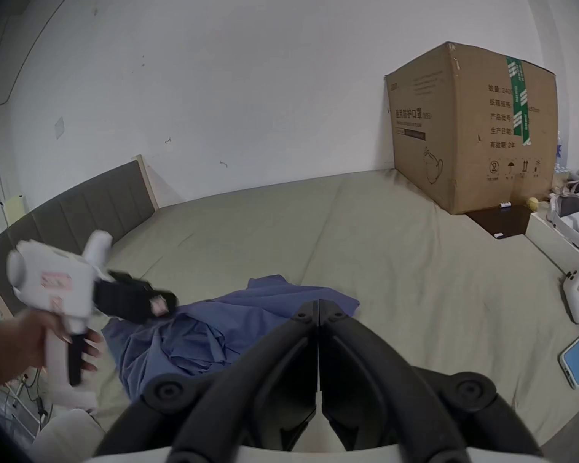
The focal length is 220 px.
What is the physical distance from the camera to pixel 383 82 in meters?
0.837

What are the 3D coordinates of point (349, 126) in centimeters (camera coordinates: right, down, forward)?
(29.8, -53.1, 97.9)

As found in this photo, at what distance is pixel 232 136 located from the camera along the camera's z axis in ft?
3.511

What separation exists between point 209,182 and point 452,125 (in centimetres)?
120.8

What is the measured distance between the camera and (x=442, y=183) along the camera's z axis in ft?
1.804

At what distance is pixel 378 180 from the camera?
0.895 meters

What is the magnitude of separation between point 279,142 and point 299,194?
1.151 ft

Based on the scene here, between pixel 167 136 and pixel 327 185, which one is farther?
pixel 167 136

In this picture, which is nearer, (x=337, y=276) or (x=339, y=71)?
(x=337, y=276)

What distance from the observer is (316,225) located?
63.4 centimetres

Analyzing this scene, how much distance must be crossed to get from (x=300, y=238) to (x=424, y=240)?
0.323 meters

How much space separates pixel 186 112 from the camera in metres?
1.022

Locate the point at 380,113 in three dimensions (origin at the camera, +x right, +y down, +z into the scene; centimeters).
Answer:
(45.4, -60.0, 92.0)

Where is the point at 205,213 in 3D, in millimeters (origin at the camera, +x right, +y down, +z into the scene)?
(-390, -77, 960)

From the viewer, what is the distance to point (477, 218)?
45.9 cm

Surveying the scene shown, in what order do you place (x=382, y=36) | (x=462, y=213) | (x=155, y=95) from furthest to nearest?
(x=155, y=95) > (x=382, y=36) > (x=462, y=213)

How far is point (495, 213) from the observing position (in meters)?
0.448

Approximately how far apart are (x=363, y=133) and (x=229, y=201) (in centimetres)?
76.2

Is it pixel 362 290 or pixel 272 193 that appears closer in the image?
pixel 362 290

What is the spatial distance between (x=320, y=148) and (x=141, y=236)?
3.272 ft

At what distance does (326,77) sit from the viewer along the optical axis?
87.0cm

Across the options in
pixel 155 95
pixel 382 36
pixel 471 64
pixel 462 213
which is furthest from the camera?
pixel 155 95

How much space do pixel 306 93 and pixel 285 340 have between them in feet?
3.659
